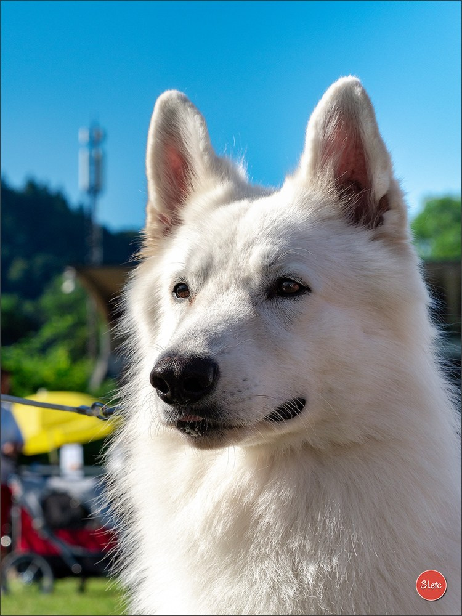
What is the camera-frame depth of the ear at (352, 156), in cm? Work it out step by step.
Edges: (341, 77), (396, 236)
Actual span parallel to the image plane ≈ 11.8 cm
Span in pixels = sqrt((396 - 341)^2 + (236 - 77)^2) = 168 px
Focal length ≈ 2490 px
Depth = focal length * actual span / span in pixels = 2490 * 11.8 / 168 = 174.9 cm
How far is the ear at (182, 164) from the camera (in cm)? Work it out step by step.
Edges: (167, 90), (166, 235)
Actual span parallel to the image plane ≈ 10.4 cm
Span in pixels = sqrt((167 - 166)^2 + (235 - 90)^2) = 145 px
Depth = focal length * actual span / span in pixels = 2490 * 10.4 / 145 = 178.6 cm
